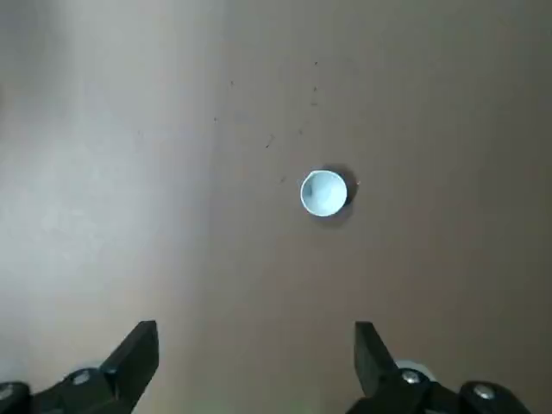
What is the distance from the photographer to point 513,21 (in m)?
0.441

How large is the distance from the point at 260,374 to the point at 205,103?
0.451 m

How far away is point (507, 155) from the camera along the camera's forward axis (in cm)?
48.0

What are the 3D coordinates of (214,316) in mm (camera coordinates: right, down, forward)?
(-103, 179, 549)

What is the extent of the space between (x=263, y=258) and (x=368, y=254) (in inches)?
6.45

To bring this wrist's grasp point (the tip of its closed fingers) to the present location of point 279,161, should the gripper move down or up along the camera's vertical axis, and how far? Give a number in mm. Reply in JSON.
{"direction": "up", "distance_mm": 123}

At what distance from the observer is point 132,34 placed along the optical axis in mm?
461

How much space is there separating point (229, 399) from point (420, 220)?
44.4cm

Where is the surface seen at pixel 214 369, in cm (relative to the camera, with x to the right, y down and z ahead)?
(-10.8, 27.7, 57.0)

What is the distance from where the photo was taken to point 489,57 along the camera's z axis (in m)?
0.452

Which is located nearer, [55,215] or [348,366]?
[55,215]

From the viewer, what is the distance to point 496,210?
1.632 ft

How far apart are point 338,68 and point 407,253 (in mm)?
294

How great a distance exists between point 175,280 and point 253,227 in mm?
156

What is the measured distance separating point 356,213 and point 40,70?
1.656 feet

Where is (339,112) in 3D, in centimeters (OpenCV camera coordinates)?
(8.9, -13.7, 47.5)

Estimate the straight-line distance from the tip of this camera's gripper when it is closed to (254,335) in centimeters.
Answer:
42.9

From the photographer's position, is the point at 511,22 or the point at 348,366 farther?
the point at 348,366

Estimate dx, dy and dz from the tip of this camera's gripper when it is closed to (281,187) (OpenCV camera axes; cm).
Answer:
(1.5, -8.6, 34.5)

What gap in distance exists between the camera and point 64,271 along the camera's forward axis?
54.0 centimetres

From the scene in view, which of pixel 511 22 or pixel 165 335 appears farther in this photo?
pixel 165 335

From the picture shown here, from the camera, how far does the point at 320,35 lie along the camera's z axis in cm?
45.3

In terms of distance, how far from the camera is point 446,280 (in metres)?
0.524

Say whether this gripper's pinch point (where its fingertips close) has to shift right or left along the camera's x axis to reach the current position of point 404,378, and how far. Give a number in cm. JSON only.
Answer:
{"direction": "right", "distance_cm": 4.5}

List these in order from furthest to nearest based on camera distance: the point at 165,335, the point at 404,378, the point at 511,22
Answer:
the point at 165,335, the point at 511,22, the point at 404,378

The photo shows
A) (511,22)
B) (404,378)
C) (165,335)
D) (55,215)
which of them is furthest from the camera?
(165,335)

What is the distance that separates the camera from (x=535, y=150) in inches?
18.77
